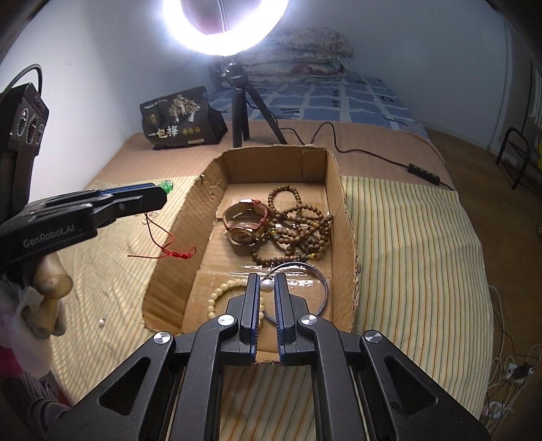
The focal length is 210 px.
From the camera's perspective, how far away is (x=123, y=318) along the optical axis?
204mm

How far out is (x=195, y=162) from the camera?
42.2 cm

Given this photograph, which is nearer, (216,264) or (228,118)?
(216,264)

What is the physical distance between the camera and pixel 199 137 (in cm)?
45.3

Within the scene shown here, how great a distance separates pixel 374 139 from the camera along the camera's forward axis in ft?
1.29

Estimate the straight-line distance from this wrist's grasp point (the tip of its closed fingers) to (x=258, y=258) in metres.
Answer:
0.10

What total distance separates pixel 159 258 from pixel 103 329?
6.51 inches

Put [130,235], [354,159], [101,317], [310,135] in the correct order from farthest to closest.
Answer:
[310,135], [354,159], [130,235], [101,317]

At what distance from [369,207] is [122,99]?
85.1cm

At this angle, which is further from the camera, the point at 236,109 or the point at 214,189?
the point at 236,109

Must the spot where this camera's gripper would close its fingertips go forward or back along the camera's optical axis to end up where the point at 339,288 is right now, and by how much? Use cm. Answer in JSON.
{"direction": "forward", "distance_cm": 4.7}

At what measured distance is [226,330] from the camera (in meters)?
0.07

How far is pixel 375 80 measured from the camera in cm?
94.3

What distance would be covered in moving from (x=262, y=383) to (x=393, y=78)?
1702mm

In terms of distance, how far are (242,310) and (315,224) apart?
0.17 m

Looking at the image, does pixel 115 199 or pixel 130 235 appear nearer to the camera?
pixel 115 199

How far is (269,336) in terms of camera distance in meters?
0.17

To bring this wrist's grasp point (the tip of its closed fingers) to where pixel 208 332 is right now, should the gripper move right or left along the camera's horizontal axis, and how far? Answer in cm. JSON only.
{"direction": "left", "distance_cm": 2.2}

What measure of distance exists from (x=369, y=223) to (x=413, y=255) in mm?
73

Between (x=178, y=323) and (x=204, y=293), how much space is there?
4.5 centimetres

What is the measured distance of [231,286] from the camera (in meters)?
0.21

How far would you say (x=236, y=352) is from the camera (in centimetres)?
6.2

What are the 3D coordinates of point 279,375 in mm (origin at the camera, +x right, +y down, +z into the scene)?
(11, 136, 154)

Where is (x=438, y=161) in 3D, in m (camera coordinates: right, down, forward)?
(0.383, -0.142, 0.332)

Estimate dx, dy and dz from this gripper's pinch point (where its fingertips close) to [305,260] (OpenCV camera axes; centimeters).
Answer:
(4.1, 0.1, 9.3)

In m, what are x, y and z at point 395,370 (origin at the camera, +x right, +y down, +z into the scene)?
(0.042, 0.047, 0.046)

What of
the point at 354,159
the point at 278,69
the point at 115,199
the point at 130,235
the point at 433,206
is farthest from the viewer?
the point at 278,69
